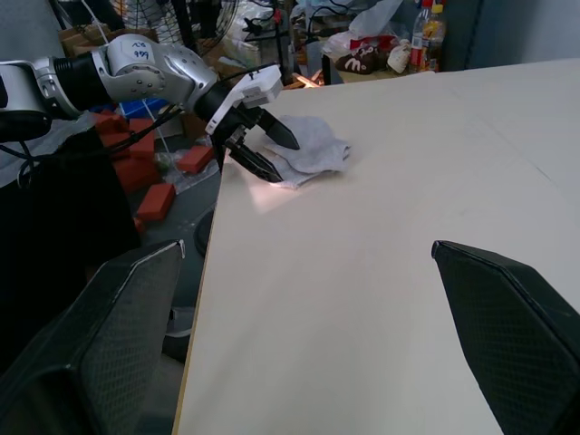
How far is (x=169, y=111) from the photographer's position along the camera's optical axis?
44.9 cm

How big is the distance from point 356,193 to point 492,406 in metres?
0.34

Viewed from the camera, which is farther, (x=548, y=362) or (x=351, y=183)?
(x=351, y=183)

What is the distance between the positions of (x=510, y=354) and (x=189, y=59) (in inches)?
17.05

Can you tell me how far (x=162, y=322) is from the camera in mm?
87

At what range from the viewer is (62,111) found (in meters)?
0.38

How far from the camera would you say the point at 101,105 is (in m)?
0.40

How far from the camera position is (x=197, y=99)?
0.42m

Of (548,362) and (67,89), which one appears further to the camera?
(67,89)

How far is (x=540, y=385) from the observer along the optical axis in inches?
2.42

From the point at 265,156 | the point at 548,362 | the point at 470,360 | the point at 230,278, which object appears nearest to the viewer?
the point at 548,362

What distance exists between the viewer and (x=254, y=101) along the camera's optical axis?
39.9 centimetres

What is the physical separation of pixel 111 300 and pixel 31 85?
401 millimetres

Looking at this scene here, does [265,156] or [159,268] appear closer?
[159,268]

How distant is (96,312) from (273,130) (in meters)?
0.41

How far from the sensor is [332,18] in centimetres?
127.1

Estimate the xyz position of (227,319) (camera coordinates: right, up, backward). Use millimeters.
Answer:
(-52, -88, -296)

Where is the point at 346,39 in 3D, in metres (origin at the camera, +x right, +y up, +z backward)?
(0.175, 0.528, -1.045)

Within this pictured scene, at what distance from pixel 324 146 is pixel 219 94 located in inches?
5.84

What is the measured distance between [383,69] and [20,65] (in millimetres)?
888

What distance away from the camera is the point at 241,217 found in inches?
15.86

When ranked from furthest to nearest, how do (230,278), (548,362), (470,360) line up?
(230,278)
(470,360)
(548,362)

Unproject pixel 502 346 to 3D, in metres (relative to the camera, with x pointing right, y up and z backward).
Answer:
(0.045, -0.027, -0.072)
